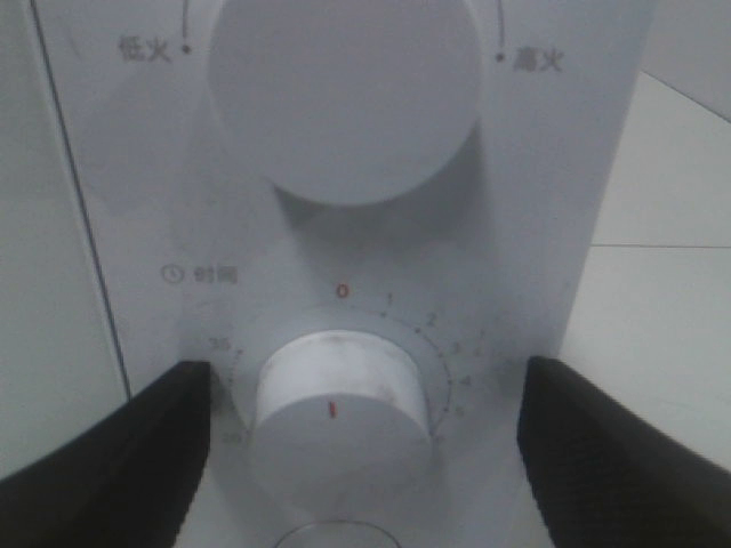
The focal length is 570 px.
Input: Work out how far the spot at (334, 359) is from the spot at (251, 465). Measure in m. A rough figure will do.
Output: 0.03
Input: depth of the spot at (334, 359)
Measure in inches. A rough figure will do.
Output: 4
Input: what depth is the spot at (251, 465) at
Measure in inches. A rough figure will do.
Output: 4
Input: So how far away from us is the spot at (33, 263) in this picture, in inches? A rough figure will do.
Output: 4
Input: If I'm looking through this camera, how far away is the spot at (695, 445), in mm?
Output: 258
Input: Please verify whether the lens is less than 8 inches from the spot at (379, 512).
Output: Yes
